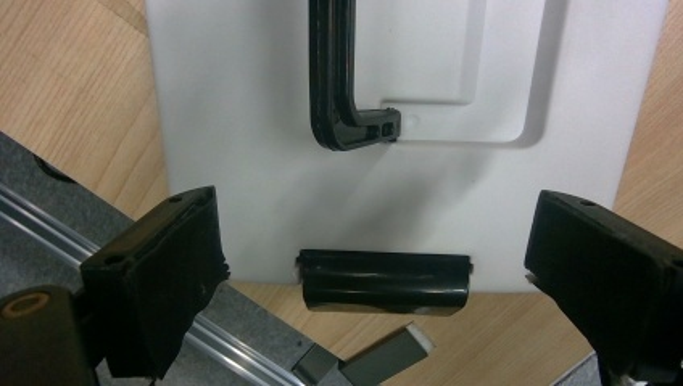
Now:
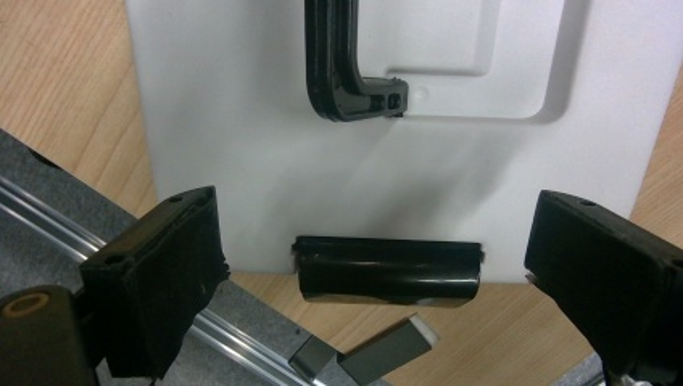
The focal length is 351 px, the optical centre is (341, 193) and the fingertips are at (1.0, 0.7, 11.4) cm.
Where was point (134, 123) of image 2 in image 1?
[152, 145]
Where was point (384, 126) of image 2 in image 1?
[379, 151]
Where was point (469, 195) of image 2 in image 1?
[457, 212]
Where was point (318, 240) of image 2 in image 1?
[320, 253]
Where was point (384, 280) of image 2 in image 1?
[381, 290]
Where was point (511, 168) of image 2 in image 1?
[496, 187]
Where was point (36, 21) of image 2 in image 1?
[66, 56]
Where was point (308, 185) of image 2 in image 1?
[311, 203]
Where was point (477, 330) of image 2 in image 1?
[471, 338]
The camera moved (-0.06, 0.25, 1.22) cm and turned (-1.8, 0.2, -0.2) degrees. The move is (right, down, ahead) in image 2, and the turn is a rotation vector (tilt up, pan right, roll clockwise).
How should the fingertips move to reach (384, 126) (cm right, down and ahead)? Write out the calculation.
In image 1: (379, 151)
Lens distortion: small
Without the rotation = (379, 151) rotated by (1.8, -0.2, 0.2) degrees = (378, 140)
Parallax in y = 140 - 126 = 14 px
Pixels from centre = 140 - 193 = -53 px
Depth = (focal length * move down - pixels from centre * move ahead) / parallax = (351 * 0.25 - (-53) * 1.22) / 14 = (87.75 - (-64.66)) / 14 = 152.41 / 14 = 10.9 cm
Right of the camera = (x - centre x) * depth / focal length = (384 - 341) * 10.9 / 351 = 1.3 cm
Down from the camera = (y - centre y) * depth / focal length = (126 - 193) * 10.9 / 351 = -2.1 cm
Offset = (right, down, depth) - fingertips = (1.3, -2.1, 10.9) - (1.0, 0.7, 11.4) = (0.3, -2.8, -0.5) cm
Is that point where the fingertips would close? no
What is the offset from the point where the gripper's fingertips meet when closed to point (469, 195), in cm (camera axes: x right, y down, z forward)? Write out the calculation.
In image 1: (457, 212)
Lens distortion: small
Without the rotation = (457, 212) rotated by (1.8, -0.2, 0.2) degrees = (455, 201)
Parallax in x = 455 - 469 = -14 px
Pixels from centre = 455 - 341 = 114 px
Depth = (focal length * move right - pixels from centre * move ahead) / parallax = (351 * (-0.06) - 114 * 1.22) / (-14) = (-21.06 - 139.08) / (-14) = -160.14 / (-14) = 11.4 cm
Right of the camera = (x - centre x) * depth / focal length = (469 - 341) * 11.4 / 351 = 4.2 cm
Down from the camera = (y - centre y) * depth / focal length = (195 - 193) * 11.4 / 351 = 0.1 cm
Offset = (right, down, depth) - fingertips = (4.2, 0.1, 11.4) - (1.0, 0.7, 11.4) = (3.2, -0.6, 0.0) cm
Is that point where the fingertips would close? maybe
